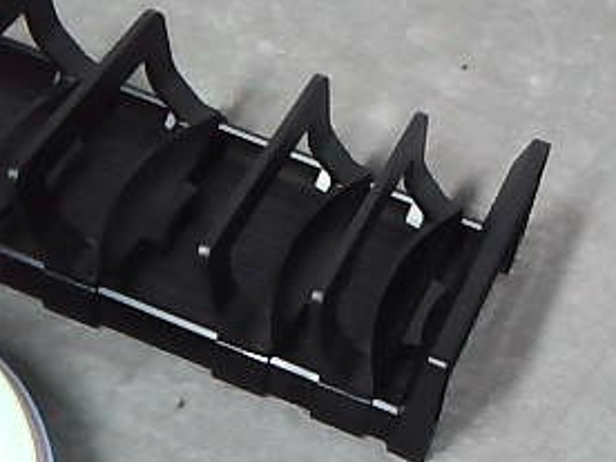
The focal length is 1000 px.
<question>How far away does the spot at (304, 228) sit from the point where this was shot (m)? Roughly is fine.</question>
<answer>around 0.40 m</answer>
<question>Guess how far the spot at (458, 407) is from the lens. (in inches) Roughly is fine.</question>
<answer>around 16 in</answer>
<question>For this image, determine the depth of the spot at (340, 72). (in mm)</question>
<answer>around 519 mm</answer>
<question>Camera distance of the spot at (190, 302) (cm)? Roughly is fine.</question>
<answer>around 41 cm</answer>
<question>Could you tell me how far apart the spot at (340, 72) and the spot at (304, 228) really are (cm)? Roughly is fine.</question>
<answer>around 14 cm</answer>
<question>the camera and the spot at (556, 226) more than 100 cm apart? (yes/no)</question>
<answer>no</answer>
